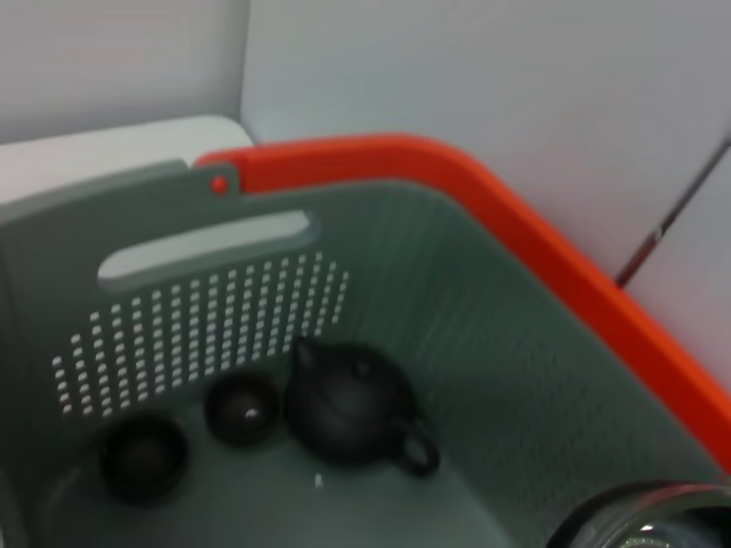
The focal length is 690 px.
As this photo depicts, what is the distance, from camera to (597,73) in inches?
12.47

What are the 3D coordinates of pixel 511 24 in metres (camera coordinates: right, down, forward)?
(0.071, -0.128, 0.354)

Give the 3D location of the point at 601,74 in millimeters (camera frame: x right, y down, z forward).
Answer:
(104, -92, 316)

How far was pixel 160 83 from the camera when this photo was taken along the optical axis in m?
0.617

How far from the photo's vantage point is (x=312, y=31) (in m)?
0.521

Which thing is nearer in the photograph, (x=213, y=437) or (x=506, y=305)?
(x=506, y=305)

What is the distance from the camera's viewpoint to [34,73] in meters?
0.563

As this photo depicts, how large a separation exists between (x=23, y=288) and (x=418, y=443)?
25.2 centimetres

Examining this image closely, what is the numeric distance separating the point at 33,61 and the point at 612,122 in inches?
18.04

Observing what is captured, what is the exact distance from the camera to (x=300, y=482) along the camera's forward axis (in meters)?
0.417

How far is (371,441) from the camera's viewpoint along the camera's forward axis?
1.341 feet

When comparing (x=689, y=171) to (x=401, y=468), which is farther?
(x=401, y=468)

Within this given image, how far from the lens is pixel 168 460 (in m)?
0.398

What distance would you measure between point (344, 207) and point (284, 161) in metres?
0.050

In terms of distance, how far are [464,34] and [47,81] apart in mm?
370

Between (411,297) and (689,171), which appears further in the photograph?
(411,297)

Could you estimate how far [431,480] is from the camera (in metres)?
0.435
